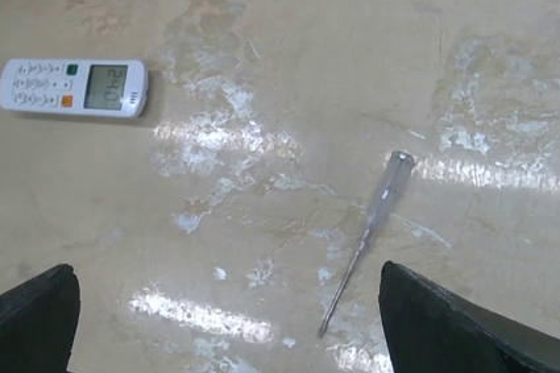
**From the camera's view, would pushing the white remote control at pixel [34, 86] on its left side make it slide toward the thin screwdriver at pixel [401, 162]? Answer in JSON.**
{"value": "yes"}

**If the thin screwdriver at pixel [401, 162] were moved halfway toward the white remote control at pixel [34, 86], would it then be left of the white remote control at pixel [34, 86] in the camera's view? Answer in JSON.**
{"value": "no"}

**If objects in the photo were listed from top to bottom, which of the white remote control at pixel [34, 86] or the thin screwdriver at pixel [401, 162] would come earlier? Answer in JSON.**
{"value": "the white remote control"}

